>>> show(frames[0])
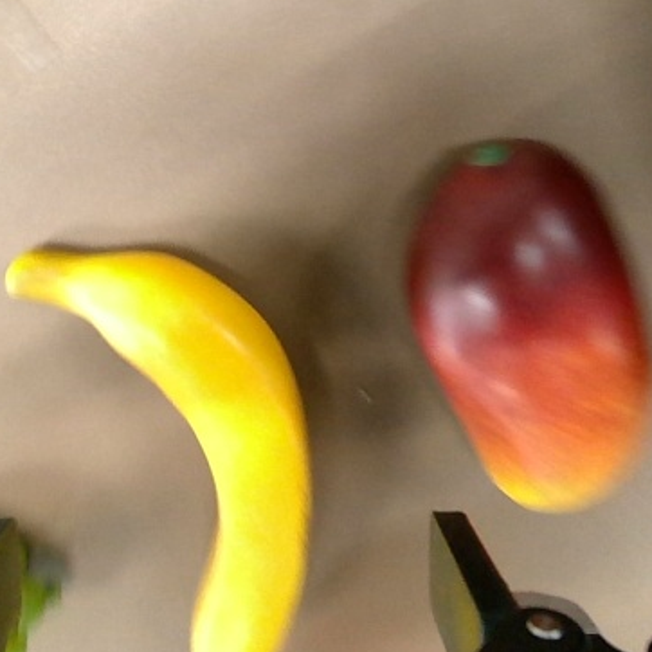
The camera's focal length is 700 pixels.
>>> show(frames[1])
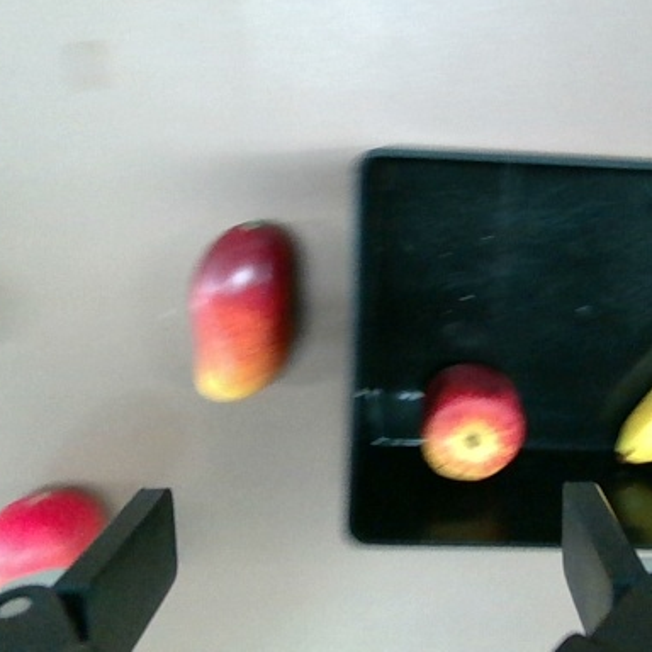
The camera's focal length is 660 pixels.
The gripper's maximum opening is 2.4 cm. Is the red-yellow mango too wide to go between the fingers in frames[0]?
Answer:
yes
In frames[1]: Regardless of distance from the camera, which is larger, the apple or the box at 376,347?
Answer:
box
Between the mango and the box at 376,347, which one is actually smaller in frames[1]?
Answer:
mango
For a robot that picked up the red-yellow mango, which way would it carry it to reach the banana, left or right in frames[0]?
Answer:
left
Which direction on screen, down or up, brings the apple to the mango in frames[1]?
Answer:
up
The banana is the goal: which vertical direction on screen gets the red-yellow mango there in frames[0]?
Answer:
down
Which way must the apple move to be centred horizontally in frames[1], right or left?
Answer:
left
